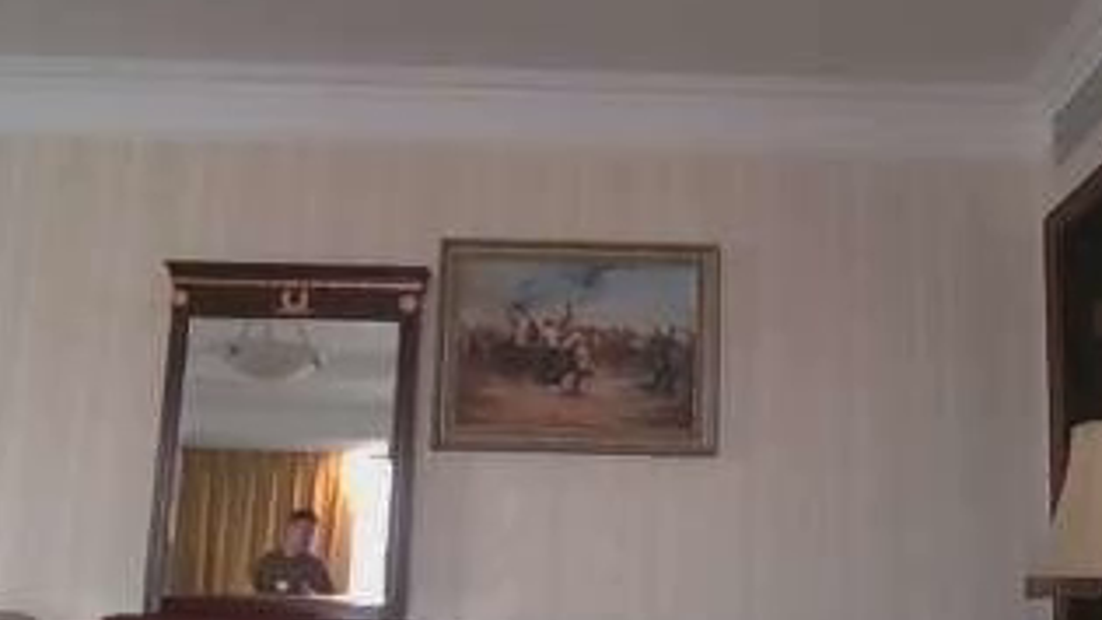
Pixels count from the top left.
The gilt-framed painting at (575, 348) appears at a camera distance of 3.88 m.
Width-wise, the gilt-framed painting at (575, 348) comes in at 0.78 m.
